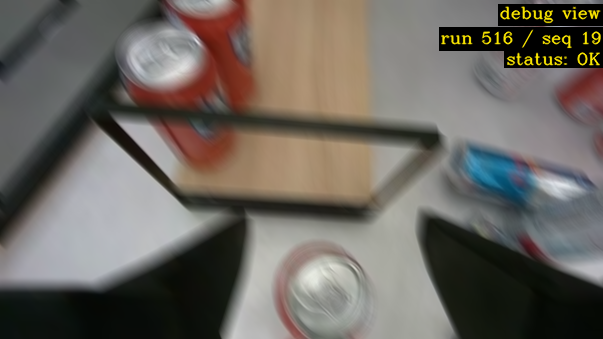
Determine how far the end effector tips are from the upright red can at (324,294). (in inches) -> ~3.9 inches
